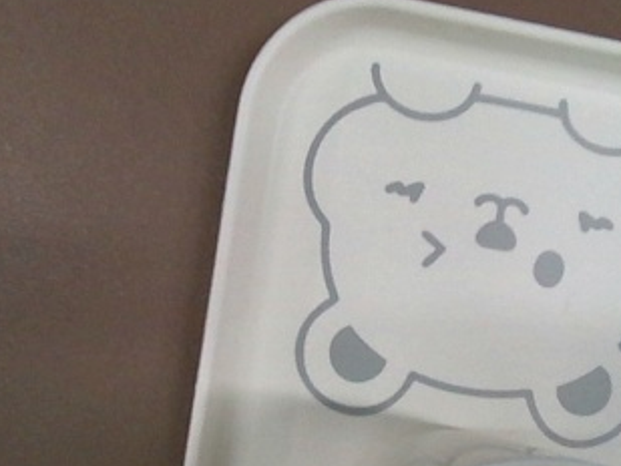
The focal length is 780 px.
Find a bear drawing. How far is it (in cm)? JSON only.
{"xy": [493, 268], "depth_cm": 20.5}
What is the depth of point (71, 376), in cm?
20.2
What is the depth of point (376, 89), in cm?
19.9
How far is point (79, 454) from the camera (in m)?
0.203
